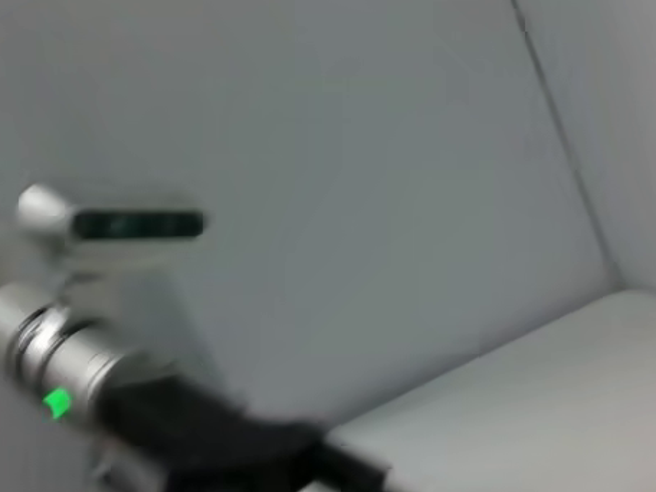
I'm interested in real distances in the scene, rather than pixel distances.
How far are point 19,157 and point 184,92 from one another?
0.152 m

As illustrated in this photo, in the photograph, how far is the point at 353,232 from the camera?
80.2cm

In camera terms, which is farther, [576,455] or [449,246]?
[449,246]

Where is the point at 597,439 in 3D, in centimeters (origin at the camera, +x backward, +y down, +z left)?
(-62.1, 13.6, -18.9)

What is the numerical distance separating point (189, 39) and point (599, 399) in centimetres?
44.9

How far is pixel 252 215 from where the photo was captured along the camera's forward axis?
30.78 inches

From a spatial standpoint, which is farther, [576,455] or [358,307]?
[358,307]

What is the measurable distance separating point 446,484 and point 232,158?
331 mm

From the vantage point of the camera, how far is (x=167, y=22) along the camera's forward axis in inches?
29.53

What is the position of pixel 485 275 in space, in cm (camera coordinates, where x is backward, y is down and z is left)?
(-83.7, 2.8, -15.0)

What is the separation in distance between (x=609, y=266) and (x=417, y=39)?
0.956 ft

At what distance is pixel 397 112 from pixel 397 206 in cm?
8.6

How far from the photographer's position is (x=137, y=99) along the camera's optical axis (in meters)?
0.754

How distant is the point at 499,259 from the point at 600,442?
0.254 meters

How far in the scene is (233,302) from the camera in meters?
0.792

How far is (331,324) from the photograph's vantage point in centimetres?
81.4

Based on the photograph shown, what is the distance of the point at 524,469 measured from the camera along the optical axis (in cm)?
62.1

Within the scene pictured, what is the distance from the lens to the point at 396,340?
83.0cm

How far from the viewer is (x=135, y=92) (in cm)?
75.3

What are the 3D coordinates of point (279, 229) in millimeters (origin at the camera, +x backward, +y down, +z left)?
(-788, -15, 44)
